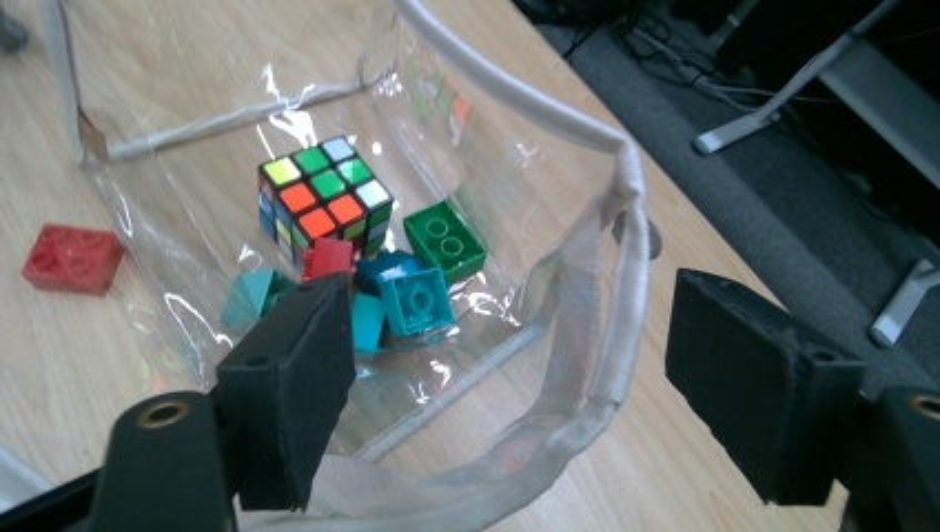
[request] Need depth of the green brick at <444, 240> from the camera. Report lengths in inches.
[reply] Roughly 12 in.
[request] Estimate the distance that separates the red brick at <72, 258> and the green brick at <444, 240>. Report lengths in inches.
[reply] The distance is about 8 in.
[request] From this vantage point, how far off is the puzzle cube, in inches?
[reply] Its depth is about 10 in.
